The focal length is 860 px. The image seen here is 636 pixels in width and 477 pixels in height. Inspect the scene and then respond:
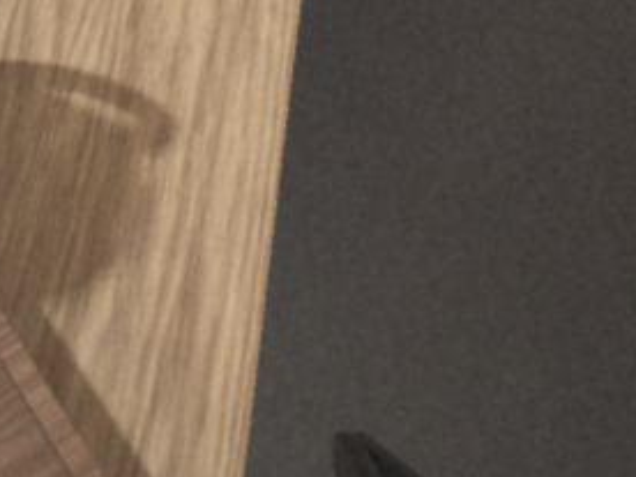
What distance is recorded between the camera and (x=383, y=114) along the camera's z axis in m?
0.32

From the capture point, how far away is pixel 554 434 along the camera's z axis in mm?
286

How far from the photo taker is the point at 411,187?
12.30 inches

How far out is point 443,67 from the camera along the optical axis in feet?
1.11

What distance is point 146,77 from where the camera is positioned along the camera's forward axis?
308mm

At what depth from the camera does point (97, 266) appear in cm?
27.5

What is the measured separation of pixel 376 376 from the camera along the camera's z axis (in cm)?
28.1

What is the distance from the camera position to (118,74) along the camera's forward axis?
306mm
